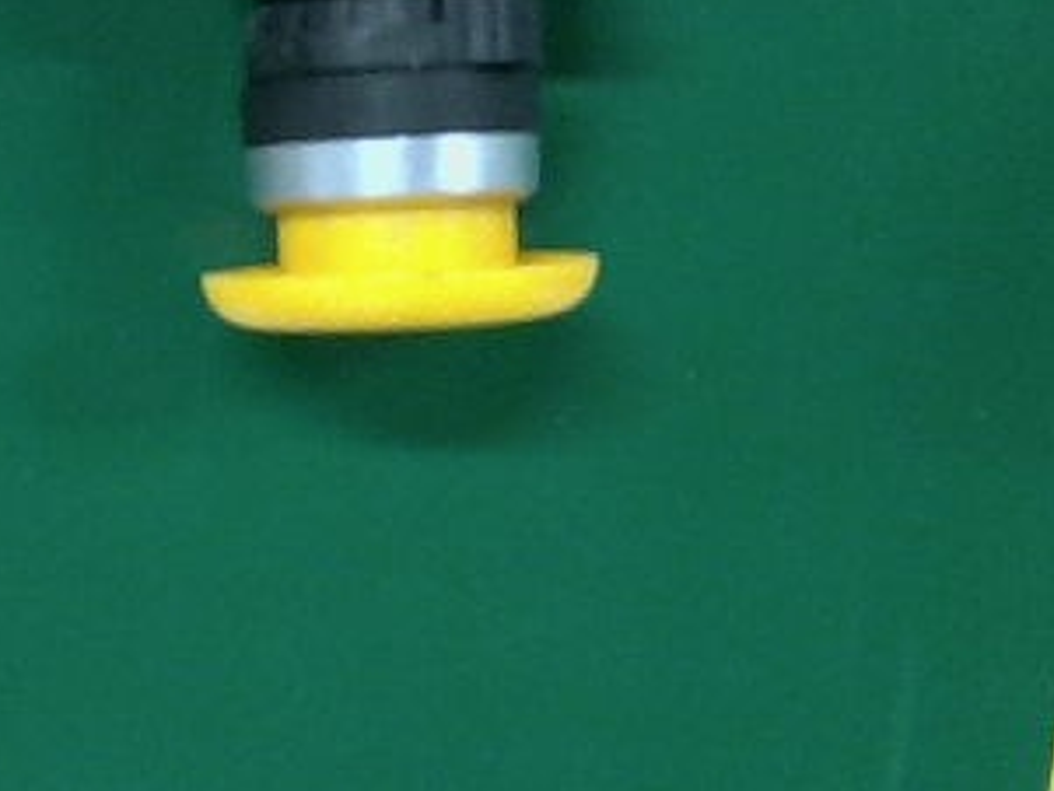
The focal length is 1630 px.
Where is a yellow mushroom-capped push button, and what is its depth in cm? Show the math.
Pixel: (400, 267)
Edge pixels: (207, 274), (592, 258)
Span in pixels = √((592 - 207)² + (274 - 258)²) = 385 px
Physical span ≈ 4.0 cm
Depth = focal length × physical span / span in pixels = 1630 × 4.0 / 385 = 16.9 cm
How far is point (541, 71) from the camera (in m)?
0.16
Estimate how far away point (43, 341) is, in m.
0.17
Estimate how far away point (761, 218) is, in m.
0.18
